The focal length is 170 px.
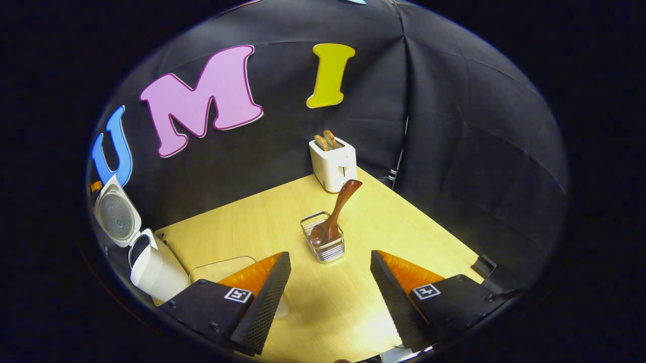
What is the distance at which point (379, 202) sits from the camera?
1.641 feet

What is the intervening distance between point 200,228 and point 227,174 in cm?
27.5

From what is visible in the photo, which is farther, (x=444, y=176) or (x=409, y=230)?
(x=444, y=176)

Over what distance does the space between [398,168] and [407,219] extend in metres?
0.396

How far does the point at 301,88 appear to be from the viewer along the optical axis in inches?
16.50

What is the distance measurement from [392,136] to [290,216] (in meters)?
0.571

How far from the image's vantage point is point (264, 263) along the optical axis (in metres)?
0.118

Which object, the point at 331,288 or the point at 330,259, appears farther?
the point at 330,259

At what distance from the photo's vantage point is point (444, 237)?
335 mm

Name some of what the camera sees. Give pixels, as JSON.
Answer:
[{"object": "clear rice container", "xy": [221, 267]}]

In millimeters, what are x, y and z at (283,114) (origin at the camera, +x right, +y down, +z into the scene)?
(-128, -260, 462)

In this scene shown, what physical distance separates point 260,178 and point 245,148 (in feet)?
0.516

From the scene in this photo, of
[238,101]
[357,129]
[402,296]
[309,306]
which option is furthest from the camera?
[357,129]

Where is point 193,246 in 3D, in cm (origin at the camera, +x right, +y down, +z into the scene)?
(-46.8, 24.5, 40.7)

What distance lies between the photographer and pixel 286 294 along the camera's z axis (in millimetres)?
284

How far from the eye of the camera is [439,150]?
516mm

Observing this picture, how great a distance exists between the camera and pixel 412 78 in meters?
0.460

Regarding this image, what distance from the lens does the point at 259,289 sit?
7.9 cm
